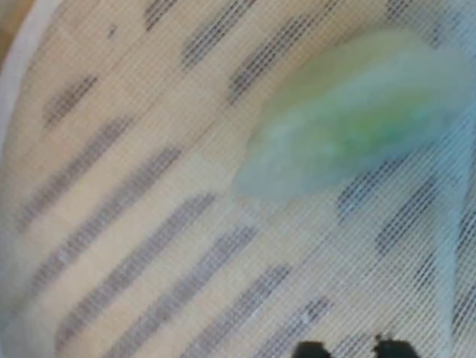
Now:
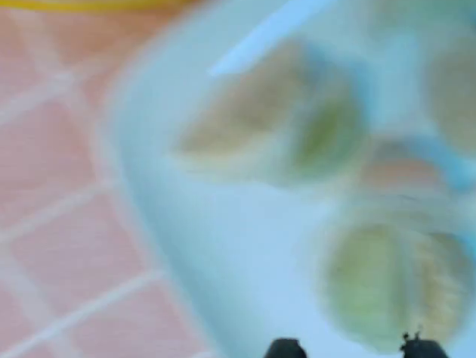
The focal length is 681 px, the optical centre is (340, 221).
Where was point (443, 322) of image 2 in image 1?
out of view
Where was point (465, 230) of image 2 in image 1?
out of view
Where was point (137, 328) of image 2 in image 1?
out of view
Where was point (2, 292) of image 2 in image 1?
out of view
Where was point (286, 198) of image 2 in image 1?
out of view
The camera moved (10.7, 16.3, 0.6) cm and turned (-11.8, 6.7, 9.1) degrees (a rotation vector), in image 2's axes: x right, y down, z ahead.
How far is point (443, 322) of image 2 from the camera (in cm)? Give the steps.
Match in image 1: out of view, so can't triangulate
Depth ≈ 26.2 cm
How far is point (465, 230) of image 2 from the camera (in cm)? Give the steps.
Match in image 1: out of view, so can't triangulate
Depth ≈ 25.5 cm
